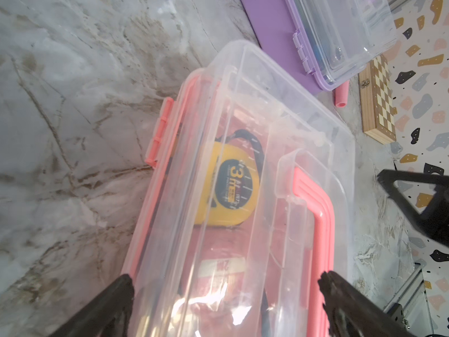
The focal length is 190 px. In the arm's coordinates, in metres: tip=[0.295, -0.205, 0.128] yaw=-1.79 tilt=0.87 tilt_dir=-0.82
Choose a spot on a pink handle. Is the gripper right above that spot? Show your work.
Pink handle: pixel (339, 103)
Spot straight below the gripper: (164, 251)
Gap right in the image ≈ 0.342 m
Gap up in the image ≈ 0.254 m
Image right, in the arm's axes = (cos(yaw), sin(yaw)) = (cos(-1.79), sin(-1.79)) = (-0.217, -0.976)
Image up, in the arm's axes = (-sin(yaw), cos(yaw)) = (0.976, -0.217)
Move = gap right × image right + gap up × image up = 0.342 × (-0.217, -0.976) + 0.254 × (0.976, -0.217) = (0.174, -0.389) m
Goal = tip + move = (0.295, -0.205) + (0.174, -0.389) = (0.469, -0.594) m
Distance to move = √(0.174² + (-0.389)²) = 0.426 m
Lined up (within 0.02 m)? 0.426 ≥ 0.02, so no
